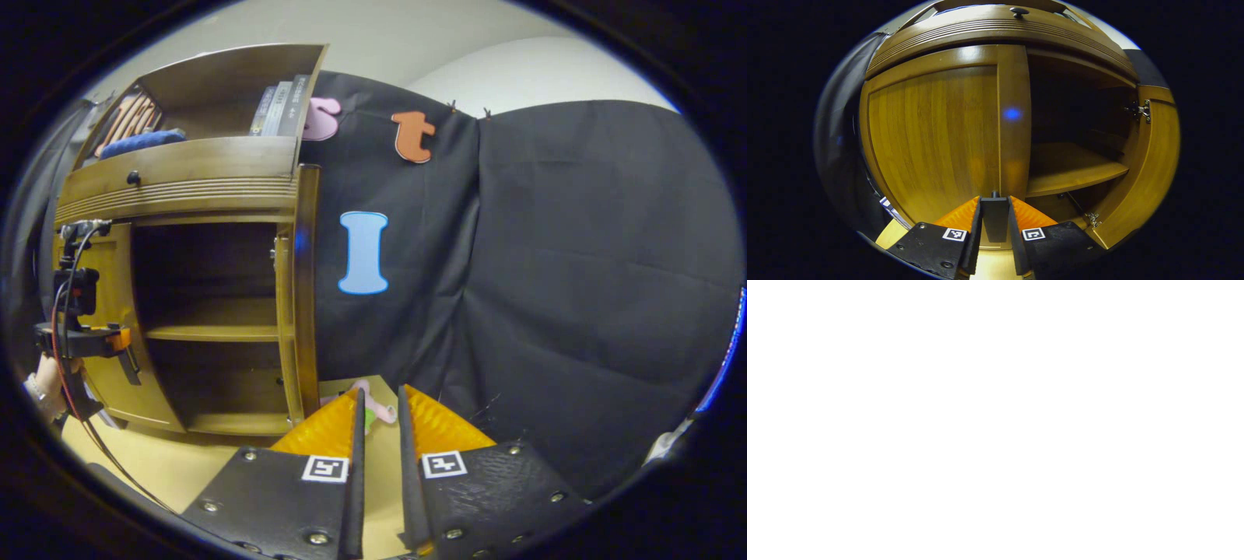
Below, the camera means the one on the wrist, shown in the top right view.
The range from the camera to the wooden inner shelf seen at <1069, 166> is twenty-two centimetres.
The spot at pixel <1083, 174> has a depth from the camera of eighteen centimetres.
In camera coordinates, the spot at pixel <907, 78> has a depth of eleven centimetres.
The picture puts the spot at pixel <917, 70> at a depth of ten centimetres.
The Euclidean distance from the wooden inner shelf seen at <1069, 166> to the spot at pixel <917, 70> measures thirty-one centimetres.
